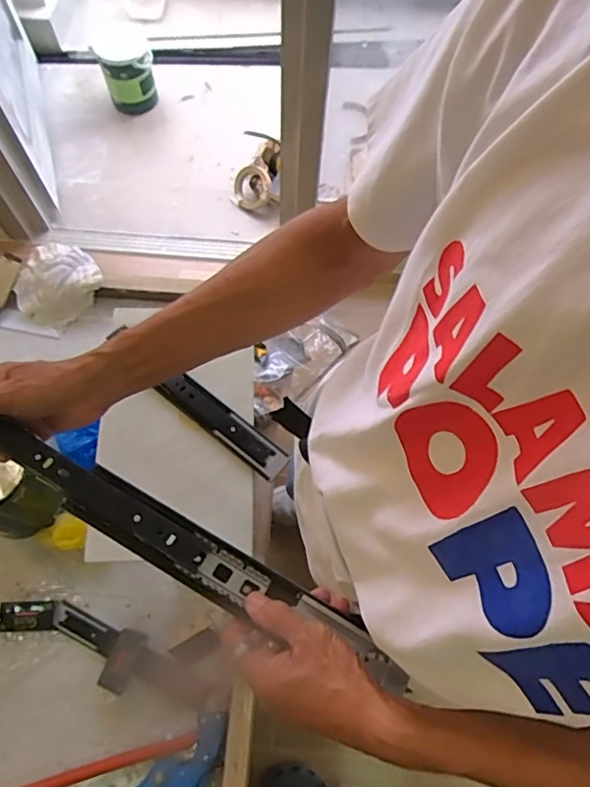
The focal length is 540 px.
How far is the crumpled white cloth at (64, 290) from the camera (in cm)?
112.7
